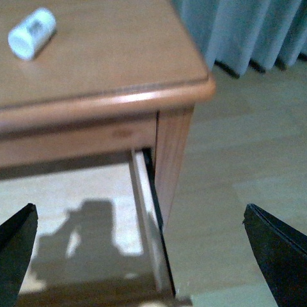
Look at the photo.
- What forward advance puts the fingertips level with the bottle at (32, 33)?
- roughly 21.2 cm
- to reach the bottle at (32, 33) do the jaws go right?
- nope
